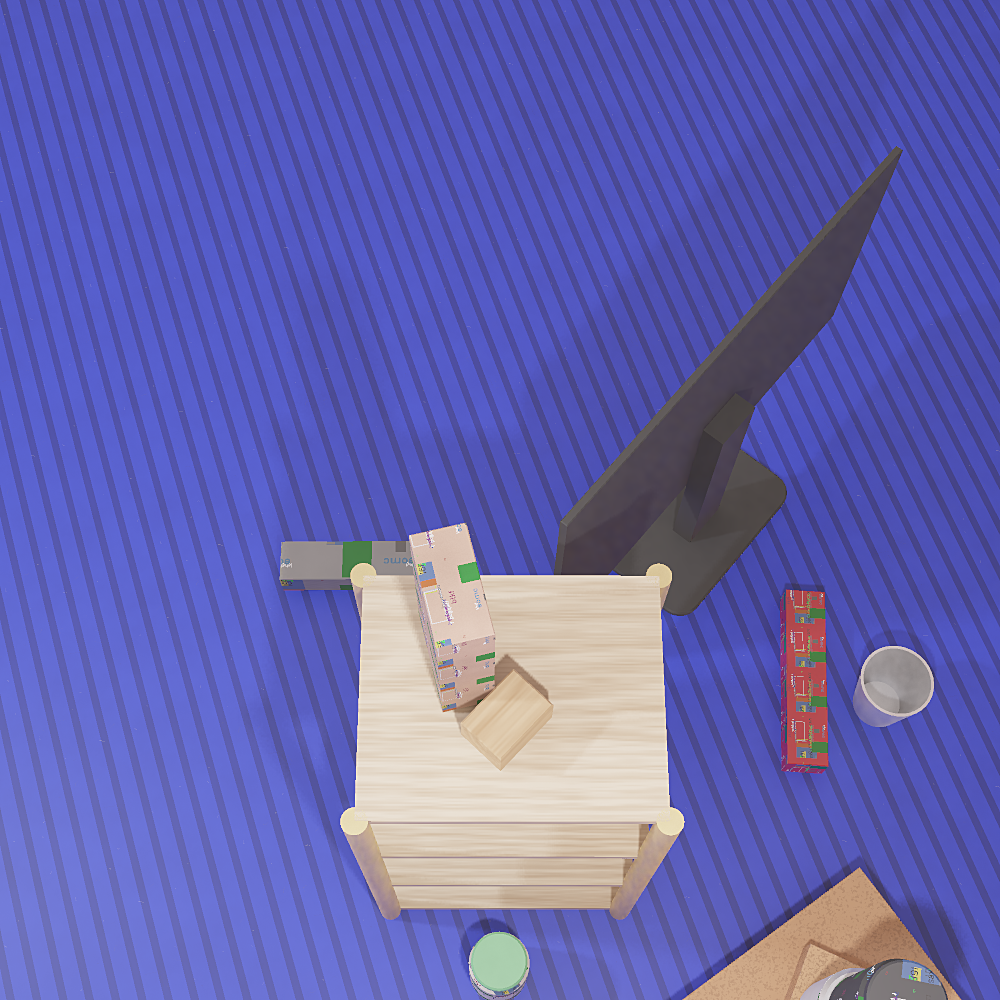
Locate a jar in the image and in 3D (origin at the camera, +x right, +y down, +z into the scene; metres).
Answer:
(498,966), at (-0.001, 0.457, 1.468)

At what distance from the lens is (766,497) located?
1780mm

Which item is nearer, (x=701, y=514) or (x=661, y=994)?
(x=661, y=994)

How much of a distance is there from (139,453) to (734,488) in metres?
0.715

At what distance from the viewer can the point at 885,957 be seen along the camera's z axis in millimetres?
1495

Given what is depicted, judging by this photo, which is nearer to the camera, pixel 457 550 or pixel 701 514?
pixel 457 550

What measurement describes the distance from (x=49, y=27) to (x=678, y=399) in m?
1.198

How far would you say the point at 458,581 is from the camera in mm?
1052

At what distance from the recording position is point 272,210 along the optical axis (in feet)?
6.377

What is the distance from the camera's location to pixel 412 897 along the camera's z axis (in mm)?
1595

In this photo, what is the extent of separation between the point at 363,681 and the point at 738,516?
70.3 cm

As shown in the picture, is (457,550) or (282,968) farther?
(282,968)

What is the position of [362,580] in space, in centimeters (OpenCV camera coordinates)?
(-11.3, 6.6, 123.3)

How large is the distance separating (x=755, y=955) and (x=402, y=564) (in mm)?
571

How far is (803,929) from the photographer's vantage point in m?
1.505

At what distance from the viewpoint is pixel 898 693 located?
5.542 feet

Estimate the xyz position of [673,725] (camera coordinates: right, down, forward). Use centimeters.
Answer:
(19.4, 25.3, 168.1)

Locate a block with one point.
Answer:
(506, 719)

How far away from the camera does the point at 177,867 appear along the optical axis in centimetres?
161.5
